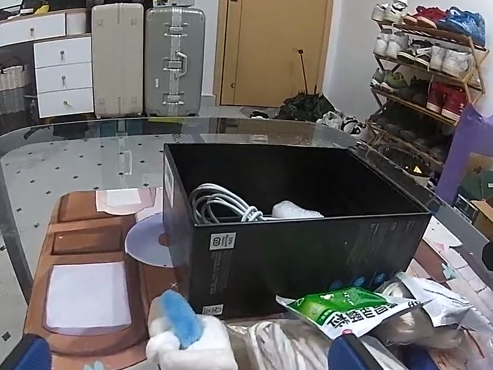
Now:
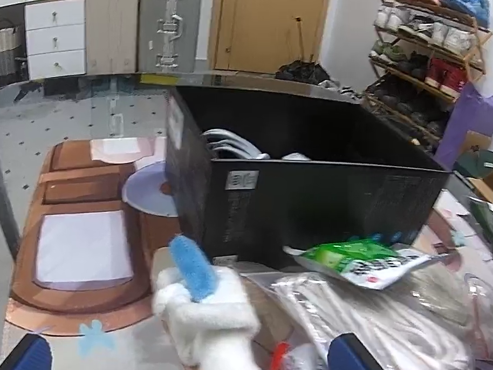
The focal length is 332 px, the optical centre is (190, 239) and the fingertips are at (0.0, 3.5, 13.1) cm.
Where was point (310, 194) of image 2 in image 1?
[292, 247]
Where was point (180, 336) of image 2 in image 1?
out of view
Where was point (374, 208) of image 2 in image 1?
[355, 255]
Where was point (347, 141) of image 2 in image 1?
[335, 187]
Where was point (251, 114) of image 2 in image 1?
[240, 166]
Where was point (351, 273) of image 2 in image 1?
[330, 325]
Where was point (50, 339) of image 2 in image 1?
out of view
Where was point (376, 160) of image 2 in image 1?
[360, 206]
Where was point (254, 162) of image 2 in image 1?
[232, 224]
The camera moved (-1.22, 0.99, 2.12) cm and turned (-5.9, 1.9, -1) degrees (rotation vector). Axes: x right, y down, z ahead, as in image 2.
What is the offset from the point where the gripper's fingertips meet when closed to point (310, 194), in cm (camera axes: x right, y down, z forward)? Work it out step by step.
In image 1: (292, 247)
Lens distortion: too large to triangulate
Estimated depth ≈ 16.0 cm
Right of the camera ≈ 6.1 cm
Down from the camera ≈ -2.3 cm
From the fingertips = (right, down, depth) - fingertips = (6.1, -2.3, 16.0) - (0.0, 3.5, 13.1) = (6.1, -5.8, 2.9) cm
Would the fingertips close on that exact spot? no
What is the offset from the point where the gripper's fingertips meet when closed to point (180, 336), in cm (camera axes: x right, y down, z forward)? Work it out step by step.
In image 1: out of view, so can't triangulate
Estimated depth ≈ 13.7 cm
Right of the camera = (x - centre x) * depth / focal length = (180 - 190) * 13.7 / 332 = -0.4 cm
Down from the camera = (y - centre y) * depth / focal length = (336 - 239) * 13.7 / 332 = 4.0 cm
From the fingertips = (right, down, depth) - fingertips = (-0.4, 4.0, 13.7) - (0.0, 3.5, 13.1) = (-0.4, 0.5, 0.6) cm
Would the fingertips close on that exact spot? yes
